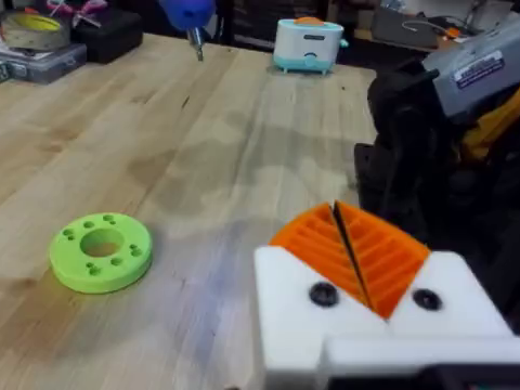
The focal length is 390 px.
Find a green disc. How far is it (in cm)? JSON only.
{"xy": [101, 248], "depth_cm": 37.3}
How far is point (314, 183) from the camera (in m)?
0.51
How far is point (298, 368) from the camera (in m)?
0.09
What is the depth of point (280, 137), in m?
0.59
